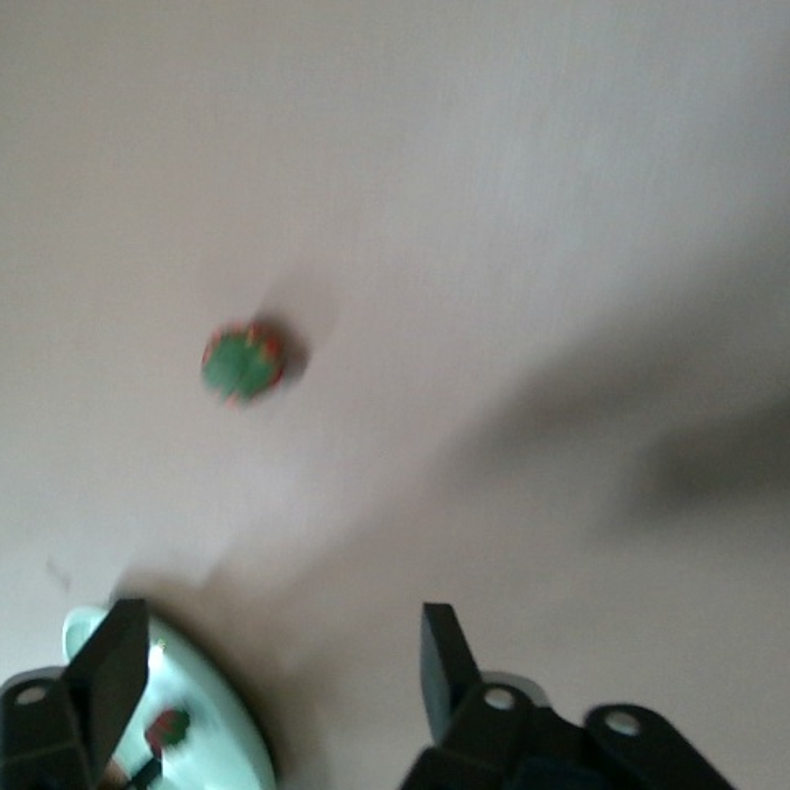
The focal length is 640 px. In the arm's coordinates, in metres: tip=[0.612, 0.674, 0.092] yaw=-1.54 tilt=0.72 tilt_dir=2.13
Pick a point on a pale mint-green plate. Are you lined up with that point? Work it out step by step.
Pale mint-green plate: pixel (221, 756)
Going straight down, the gripper lands at: (451, 471)
Gap right in the picture ≈ -0.126 m
Gap up in the picture ≈ -0.242 m
Picture right, in the arm's axes = (cos(yaw), sin(yaw)) = (cos(-1.54), sin(-1.54)) = (0.031, -1.000)
Picture up, in the arm's axes = (-sin(yaw), cos(yaw)) = (1.000, 0.031)
Move = gap right × picture right + gap up × picture up = -0.126 × (0.031, -1.000) + (-0.242) × (1.000, 0.031) = (-0.246, 0.118) m
Target = tip + move = (0.612, 0.674) + (-0.246, 0.118) = (0.366, 0.792) m
Distance to move = √((-0.246)² + 0.118²) = 0.273 m
Lined up (within 0.02 m)? 0.273 ≥ 0.02, so no
